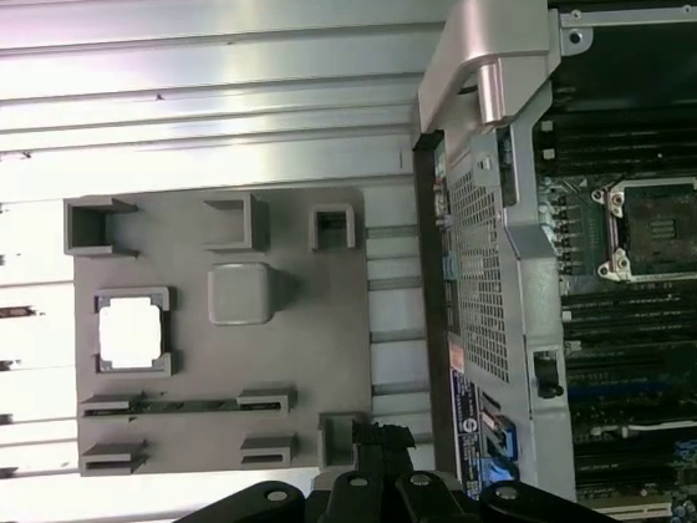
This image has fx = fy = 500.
Input: More than 80 centimeters between the camera and the spot at pixel (641, 462)? Answer in JSON.
Output: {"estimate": false}
Input: Which is further into the scene, the spot at pixel (293, 72) or the open grey computer case seen at (489, 265)? Answer in JSON.
Output: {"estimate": "spot at pixel (293, 72)"}
Input: what's the real distance the cpu seen at (130, 333) to the open grey computer case seen at (489, 265)
Measure in cm. No need to be exact. Answer in JSON.
Output: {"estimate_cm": 25}
Input: Of the two, the cpu seen at (130, 333) and the spot at pixel (230, 509), which one is farther back? Answer in JSON.
Output: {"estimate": "cpu seen at (130, 333)"}
Input: Tell me the distance from the viewpoint to the spot at pixel (545, 460). Measure in cm. No need to be exact. Answer in JSON.
Output: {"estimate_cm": 21}
